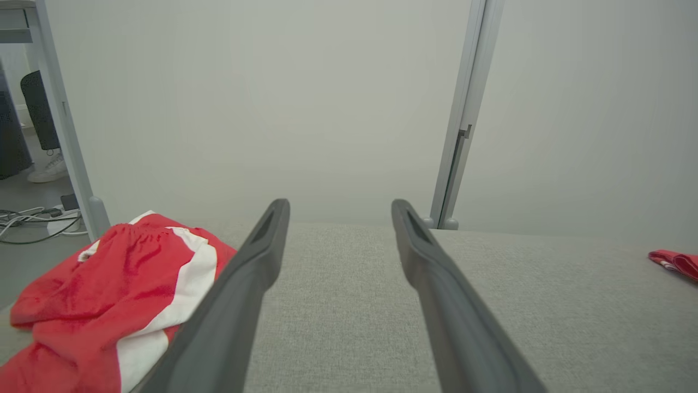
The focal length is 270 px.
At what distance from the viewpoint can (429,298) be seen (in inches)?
2.78

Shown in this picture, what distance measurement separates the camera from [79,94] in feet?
2.101

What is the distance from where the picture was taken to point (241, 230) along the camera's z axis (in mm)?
417

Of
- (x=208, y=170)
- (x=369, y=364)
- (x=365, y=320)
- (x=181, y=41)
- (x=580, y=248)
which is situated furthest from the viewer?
(x=208, y=170)

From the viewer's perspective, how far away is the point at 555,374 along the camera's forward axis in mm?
213

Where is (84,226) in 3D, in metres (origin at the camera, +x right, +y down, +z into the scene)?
(-1.090, 0.150, 1.057)

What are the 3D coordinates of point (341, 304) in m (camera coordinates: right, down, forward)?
(-0.007, 0.119, 0.277)

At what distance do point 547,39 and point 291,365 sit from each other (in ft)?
2.520

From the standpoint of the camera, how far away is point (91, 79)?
2.054 ft

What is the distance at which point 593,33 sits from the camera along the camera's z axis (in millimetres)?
556

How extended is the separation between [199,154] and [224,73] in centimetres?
21.9

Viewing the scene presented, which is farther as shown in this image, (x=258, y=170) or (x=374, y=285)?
(x=258, y=170)

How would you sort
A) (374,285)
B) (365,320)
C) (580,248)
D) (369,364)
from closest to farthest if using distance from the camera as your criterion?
1. (369,364)
2. (365,320)
3. (374,285)
4. (580,248)

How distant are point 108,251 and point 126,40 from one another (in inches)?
22.97

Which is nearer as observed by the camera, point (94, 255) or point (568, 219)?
point (94, 255)

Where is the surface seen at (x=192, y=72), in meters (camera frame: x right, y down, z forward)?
(-0.365, -0.278, 0.615)

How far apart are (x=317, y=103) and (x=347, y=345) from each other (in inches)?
21.03

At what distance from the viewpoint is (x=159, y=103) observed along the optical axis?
64.5 cm

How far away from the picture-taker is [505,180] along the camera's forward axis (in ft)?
2.297

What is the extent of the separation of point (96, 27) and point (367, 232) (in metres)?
0.774

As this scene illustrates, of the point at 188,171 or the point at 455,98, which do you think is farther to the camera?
the point at 188,171

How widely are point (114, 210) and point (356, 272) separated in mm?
841

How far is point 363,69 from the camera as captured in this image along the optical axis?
23.72 inches
